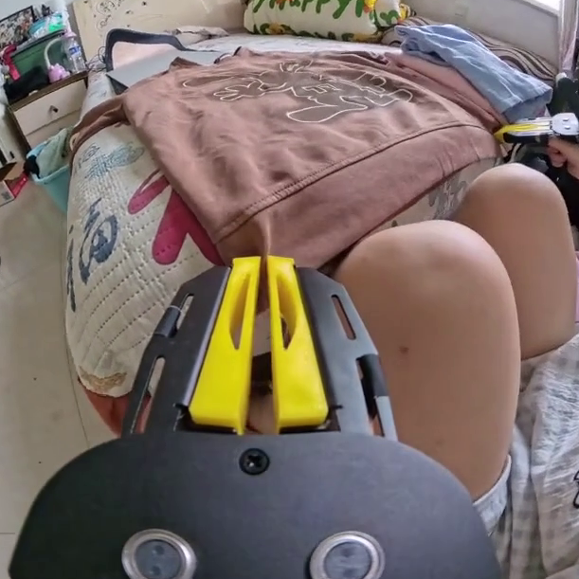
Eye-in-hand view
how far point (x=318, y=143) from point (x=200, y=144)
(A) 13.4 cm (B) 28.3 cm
A
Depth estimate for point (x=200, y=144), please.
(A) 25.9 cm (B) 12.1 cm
A
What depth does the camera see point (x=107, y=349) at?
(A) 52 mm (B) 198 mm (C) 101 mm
B
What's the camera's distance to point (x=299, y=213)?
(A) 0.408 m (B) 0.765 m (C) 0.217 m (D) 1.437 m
C
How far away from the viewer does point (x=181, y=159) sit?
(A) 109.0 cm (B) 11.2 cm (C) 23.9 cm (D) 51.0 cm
C
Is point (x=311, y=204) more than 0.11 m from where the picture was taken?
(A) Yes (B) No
A
